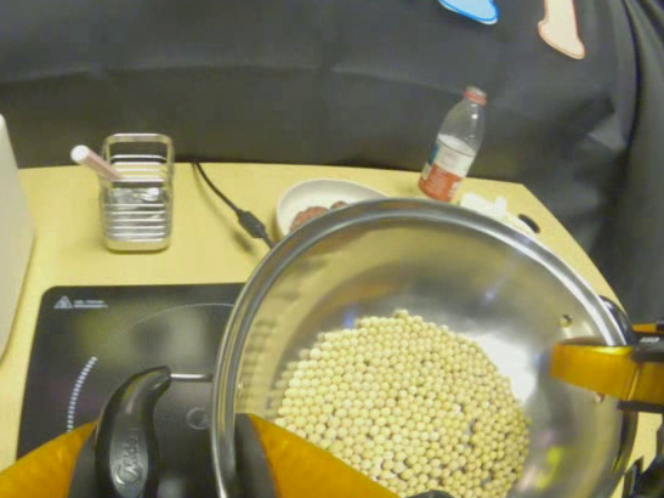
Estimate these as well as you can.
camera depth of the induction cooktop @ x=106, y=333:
0.25 m
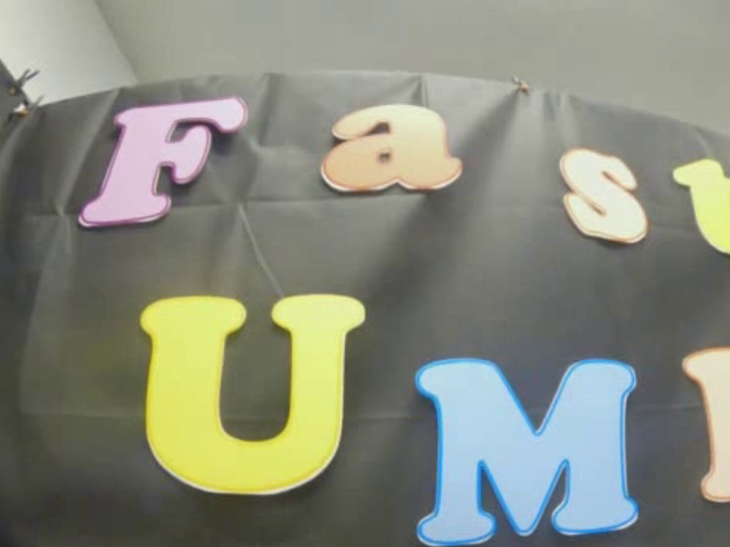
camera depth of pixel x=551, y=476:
0.62 m
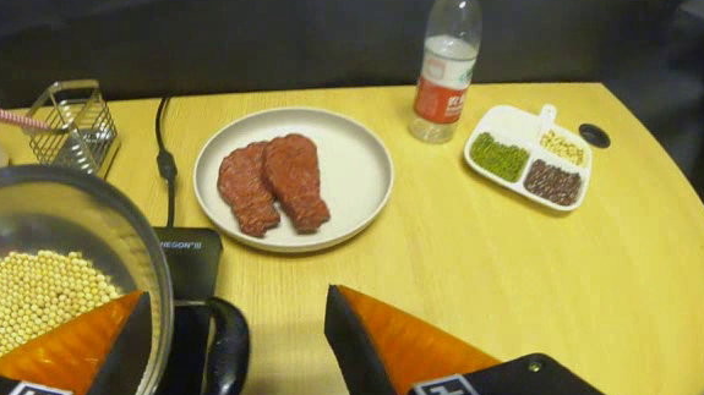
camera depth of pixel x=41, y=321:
0.16 m
